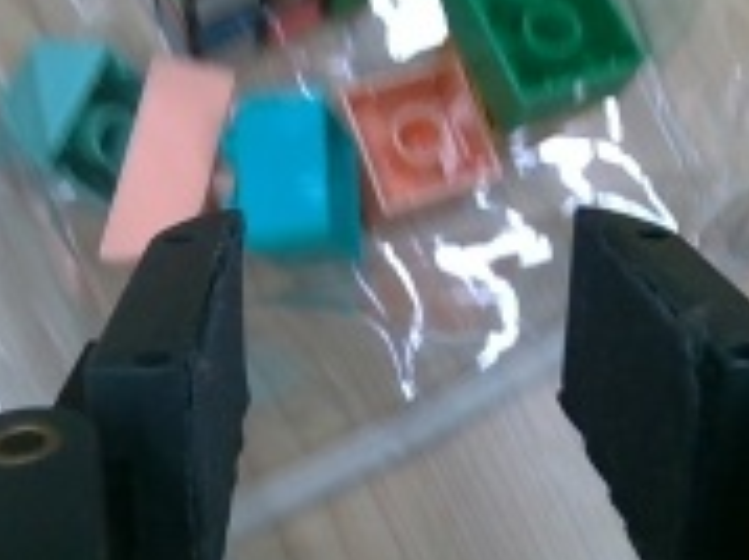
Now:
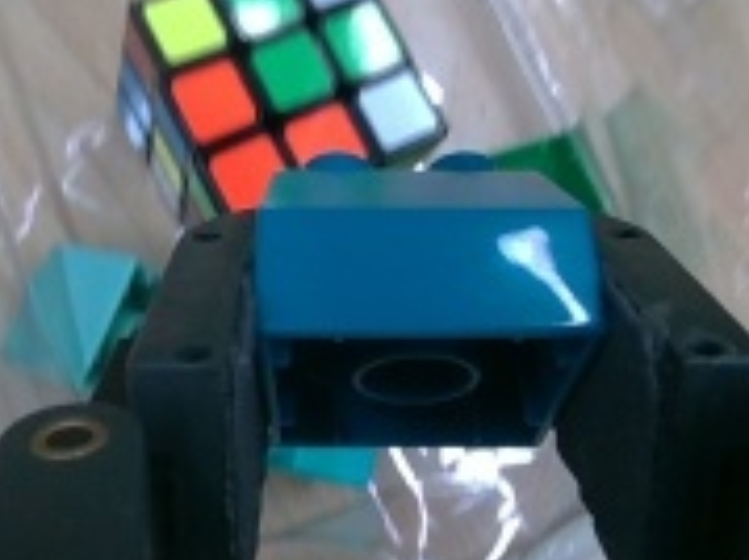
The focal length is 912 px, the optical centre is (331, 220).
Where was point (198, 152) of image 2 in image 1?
out of view
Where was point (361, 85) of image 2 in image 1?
out of view
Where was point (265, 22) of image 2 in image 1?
out of view
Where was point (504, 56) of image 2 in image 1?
out of view
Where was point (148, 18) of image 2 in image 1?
out of view
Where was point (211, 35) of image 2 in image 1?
out of view
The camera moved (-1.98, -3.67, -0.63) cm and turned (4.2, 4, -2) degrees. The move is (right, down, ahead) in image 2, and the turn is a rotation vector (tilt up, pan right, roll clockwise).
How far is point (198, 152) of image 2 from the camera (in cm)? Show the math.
Match in image 1: out of view, so can't triangulate
Estimated depth: about 19.1 cm
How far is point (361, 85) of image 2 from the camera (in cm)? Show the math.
Match in image 1: out of view, so can't triangulate
Estimated depth: about 20.2 cm
